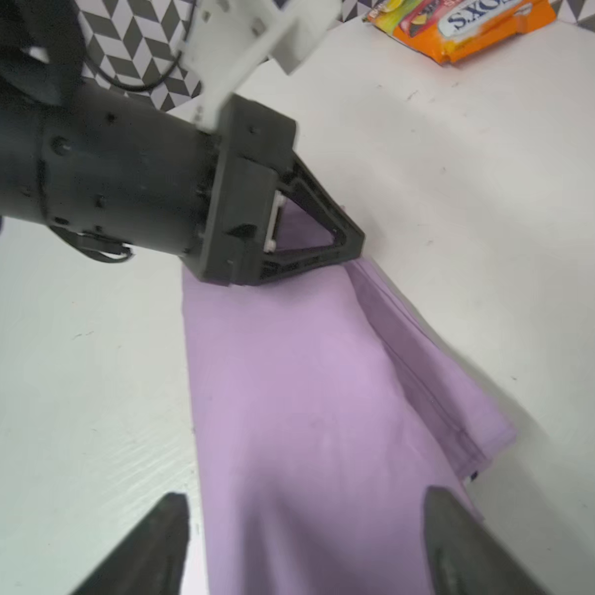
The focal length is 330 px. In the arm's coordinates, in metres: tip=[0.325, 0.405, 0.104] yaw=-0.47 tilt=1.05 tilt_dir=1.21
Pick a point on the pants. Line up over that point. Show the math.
Pants: at (299, 386)
Where the gripper would land: (305, 509)
Offset right in the picture ≈ 0.001 m
Offset up in the picture ≈ 0.045 m
Picture right, in the arm's axes = (cos(yaw), sin(yaw)) = (cos(-0.47), sin(-0.47)) = (0.892, -0.453)
Picture up, in the arm's axes = (-sin(yaw), cos(yaw)) = (0.453, 0.892)
Move = offset right · picture right + offset up · picture up = 0.001 · (0.892, -0.453) + 0.045 · (0.453, 0.892) = (0.021, 0.040) m
New position = tip + move = (0.325, 0.405) + (0.021, 0.040) = (0.346, 0.445) m
Distance to move = √(0.021² + 0.040²) = 0.045 m
Already lined up (within 0.02 m)? 0.045 ≥ 0.02, so no
